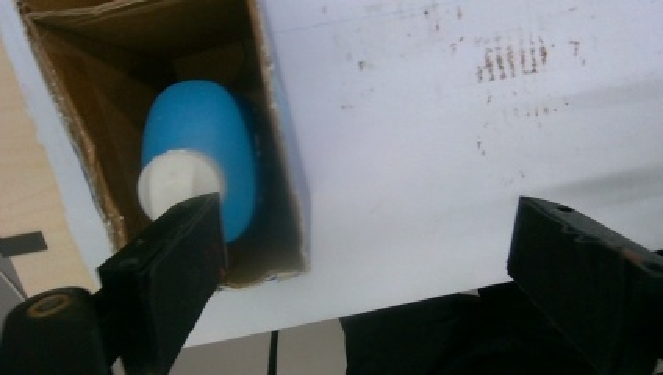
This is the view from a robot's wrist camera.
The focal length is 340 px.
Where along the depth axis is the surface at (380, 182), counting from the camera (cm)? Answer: 34.6 cm
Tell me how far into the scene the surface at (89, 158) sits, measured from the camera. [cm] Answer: 16.3 cm
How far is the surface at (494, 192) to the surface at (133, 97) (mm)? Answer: 339 mm
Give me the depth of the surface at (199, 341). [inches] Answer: 14.5 in
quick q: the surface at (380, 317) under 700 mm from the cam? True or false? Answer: true
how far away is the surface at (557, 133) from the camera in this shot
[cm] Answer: 35.1 cm
